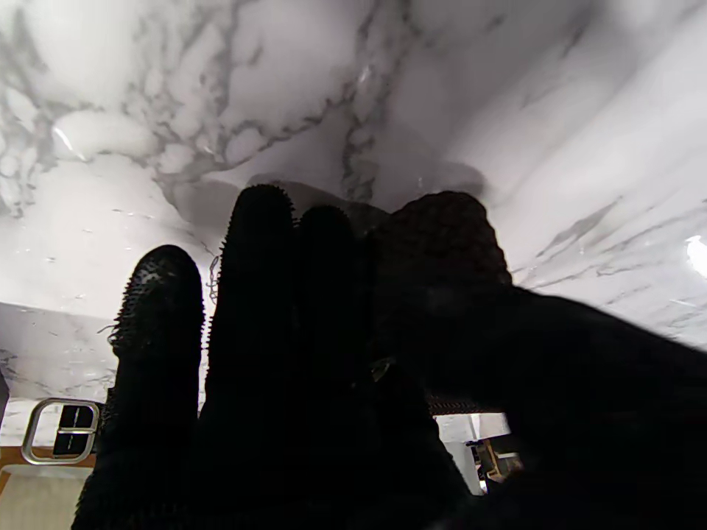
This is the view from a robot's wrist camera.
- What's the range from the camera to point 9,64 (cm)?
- Approximately 7.3 cm.
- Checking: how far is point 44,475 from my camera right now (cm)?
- Estimated at 50.4 cm.
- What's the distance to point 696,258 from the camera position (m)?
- Close to 0.204 m.
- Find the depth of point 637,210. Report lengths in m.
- Around 0.157 m.
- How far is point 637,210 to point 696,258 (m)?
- roughly 0.077 m
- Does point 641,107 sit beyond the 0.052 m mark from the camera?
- yes
